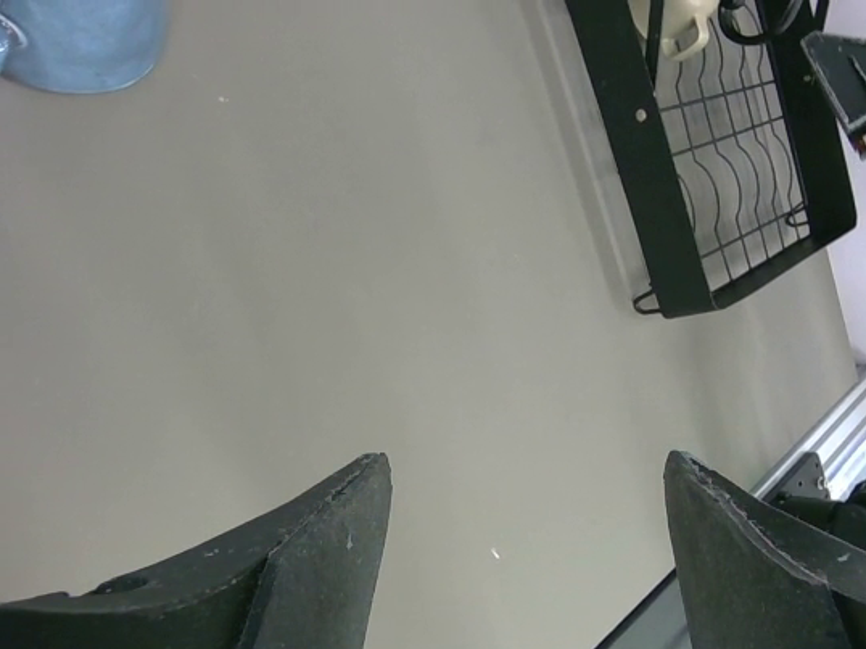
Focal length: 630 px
Relative to the end effector, the blue mug at pixel [79, 41] falls on the left.
Looking down the gripper's axis, the fingertips are behind the blue mug at pixel [79, 41] by 19 centimeters.
